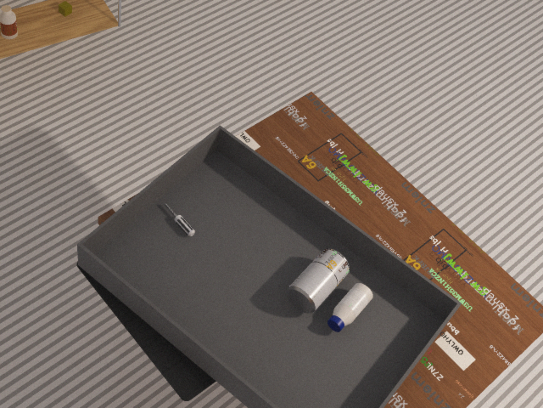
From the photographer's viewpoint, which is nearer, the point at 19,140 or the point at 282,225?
the point at 282,225

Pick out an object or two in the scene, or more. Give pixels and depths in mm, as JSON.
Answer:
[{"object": "can", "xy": [318, 280], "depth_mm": 1526}, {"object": "bottle", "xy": [349, 307], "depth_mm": 1531}]

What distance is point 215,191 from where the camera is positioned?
1.682 metres

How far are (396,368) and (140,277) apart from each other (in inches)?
20.00

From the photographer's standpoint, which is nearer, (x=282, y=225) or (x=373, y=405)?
(x=373, y=405)

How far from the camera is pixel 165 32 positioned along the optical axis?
2803 millimetres

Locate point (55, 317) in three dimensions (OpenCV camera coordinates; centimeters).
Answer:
(-56.7, 29.7, 215.1)

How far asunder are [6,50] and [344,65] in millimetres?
1130

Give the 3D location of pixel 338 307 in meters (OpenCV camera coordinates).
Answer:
(0.126, 0.193, 1.534)

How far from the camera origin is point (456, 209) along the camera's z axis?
2.575 m

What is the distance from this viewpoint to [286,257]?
5.314ft

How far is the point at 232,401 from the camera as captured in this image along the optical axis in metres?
2.100

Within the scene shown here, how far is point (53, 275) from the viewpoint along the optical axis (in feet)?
7.276

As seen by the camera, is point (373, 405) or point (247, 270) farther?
point (247, 270)

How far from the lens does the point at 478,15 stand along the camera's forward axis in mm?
3125

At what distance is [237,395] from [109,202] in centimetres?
108.8

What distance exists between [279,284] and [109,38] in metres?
1.471

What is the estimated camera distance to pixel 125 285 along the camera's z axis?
1.451m
